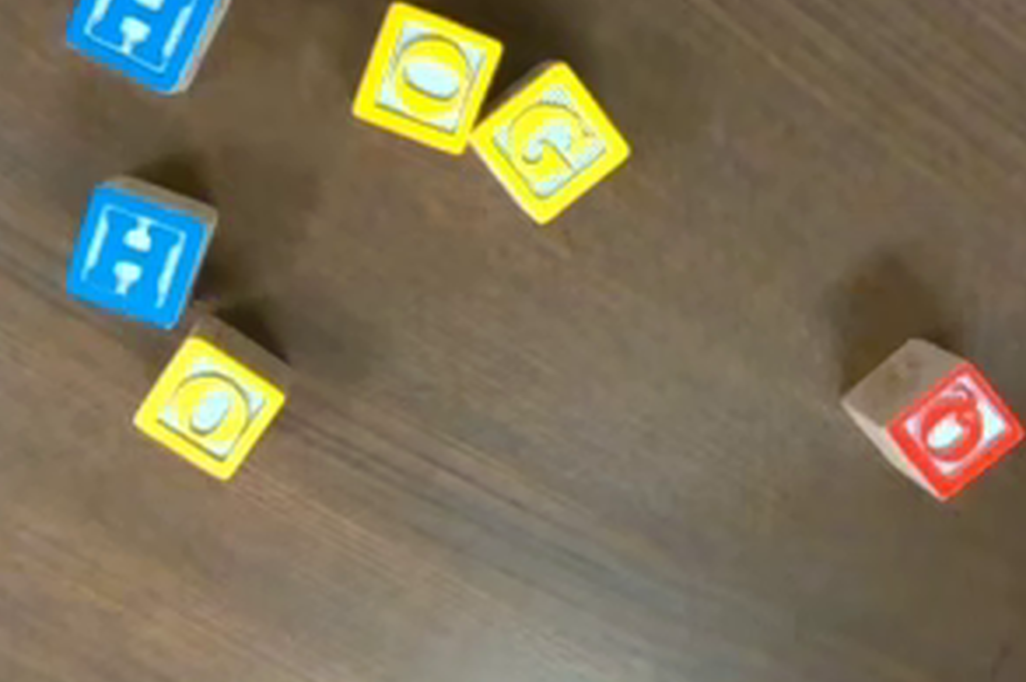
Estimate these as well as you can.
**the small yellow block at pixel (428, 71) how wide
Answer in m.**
My estimate is 0.030m.

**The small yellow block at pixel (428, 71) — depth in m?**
0.287m or so.

